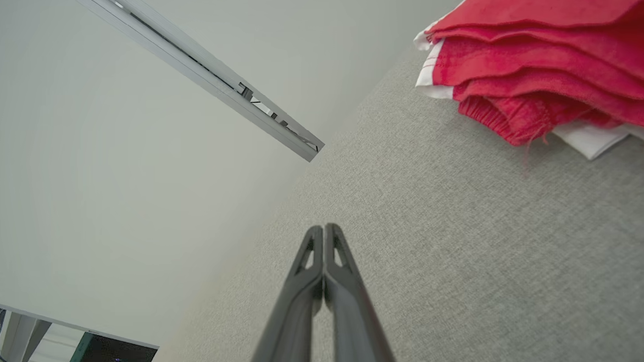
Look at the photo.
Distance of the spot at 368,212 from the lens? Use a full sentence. The spot at 368,212 sits 23 centimetres from the camera.
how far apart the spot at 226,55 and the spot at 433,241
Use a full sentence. The spot at 433,241 lies at a distance from the spot at 226,55 of about 61 centimetres.
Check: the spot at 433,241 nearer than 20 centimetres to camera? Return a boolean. True
